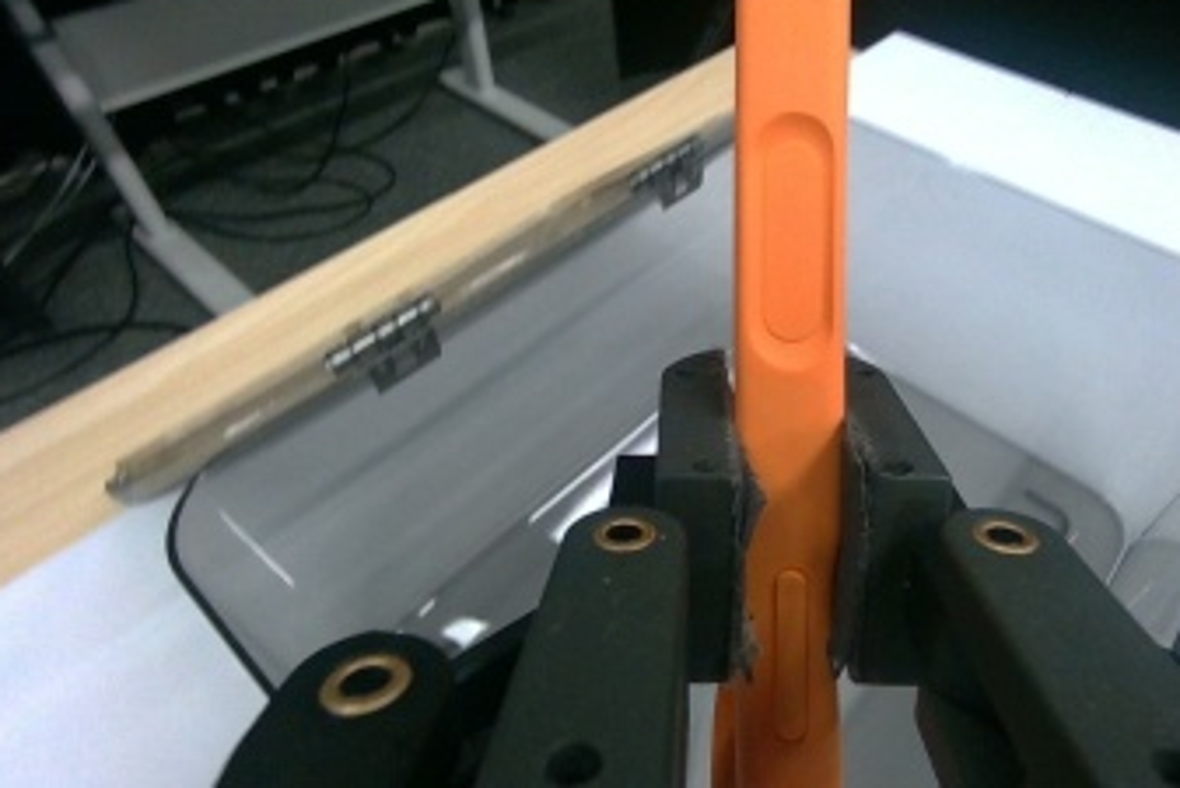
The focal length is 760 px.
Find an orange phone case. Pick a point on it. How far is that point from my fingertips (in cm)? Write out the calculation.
Where the fingertips would meet: at (765, 418), depth: about 11.4 cm
Orange phone case: at (775, 709), depth: about 8.8 cm
Forward = object depth - fingertip depth = 8.8 - 11.4 = -2.6 cm
Right of the fingertips: about -0.1 cm
Down from the fingertips: about 3.2 cm
Straight-line distance = sqrt(forward^2 + right^2 + down^2) = sqrt((-2.6)^2 + (-0.1)^2 + 3.2^2) = 4.1 cm
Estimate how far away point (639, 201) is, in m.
0.236
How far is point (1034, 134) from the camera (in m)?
0.446
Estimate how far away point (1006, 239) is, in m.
0.248
